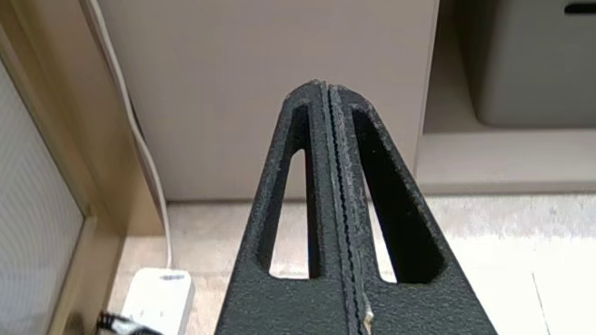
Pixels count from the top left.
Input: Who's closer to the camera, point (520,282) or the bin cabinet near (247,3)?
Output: bin cabinet near (247,3)
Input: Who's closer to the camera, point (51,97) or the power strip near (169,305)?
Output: point (51,97)
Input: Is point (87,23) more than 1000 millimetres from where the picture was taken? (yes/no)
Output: no
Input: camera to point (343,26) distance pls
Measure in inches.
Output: 28.5
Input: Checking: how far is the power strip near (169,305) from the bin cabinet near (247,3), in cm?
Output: 45.0
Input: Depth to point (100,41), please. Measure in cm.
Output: 68.8
